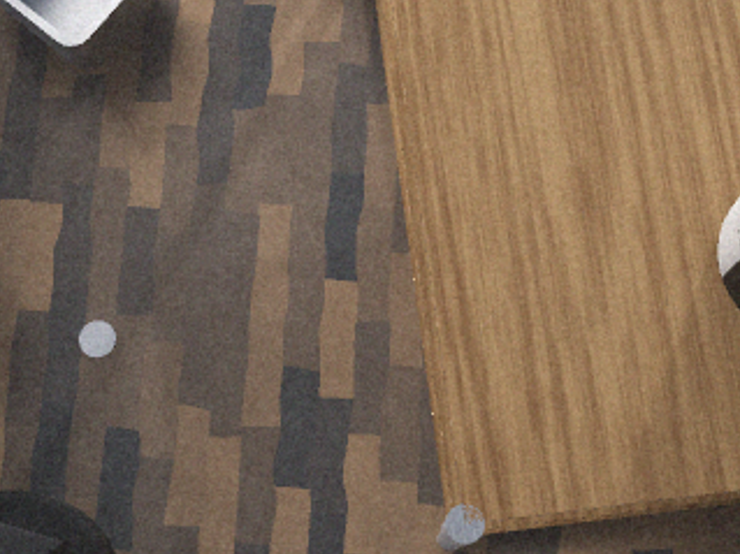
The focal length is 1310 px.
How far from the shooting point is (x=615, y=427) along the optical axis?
49.5 cm

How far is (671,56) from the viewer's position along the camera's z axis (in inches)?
20.64

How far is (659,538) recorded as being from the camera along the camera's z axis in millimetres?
823

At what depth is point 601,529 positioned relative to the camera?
82.6cm
